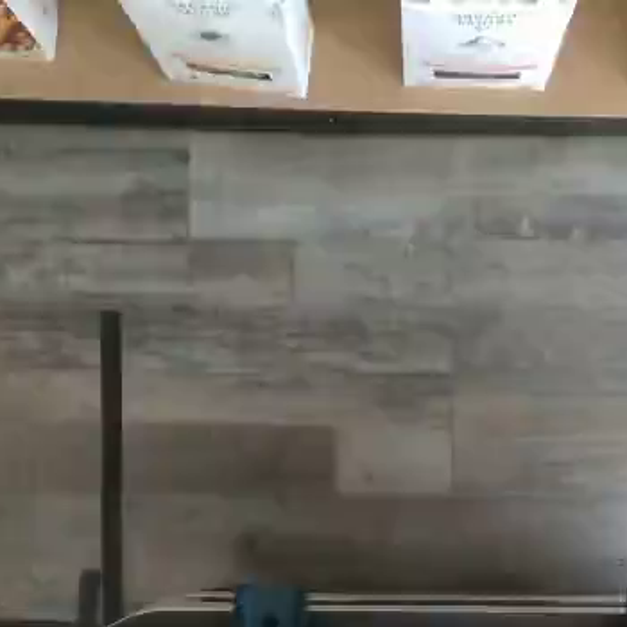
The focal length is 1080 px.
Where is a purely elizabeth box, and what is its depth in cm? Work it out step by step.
Location: (226, 43)
Opposite edges: (147, 48), (310, 48)
Size in the image = 310 - 147 = 163 px
True size ≈ 12.8 cm
Depth = focal length × true size / size in the image = 1080 × 12.8 / 163 = 84.8 cm
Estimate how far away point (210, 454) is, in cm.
99.1
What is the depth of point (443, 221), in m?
0.991
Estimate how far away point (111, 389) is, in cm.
99.4
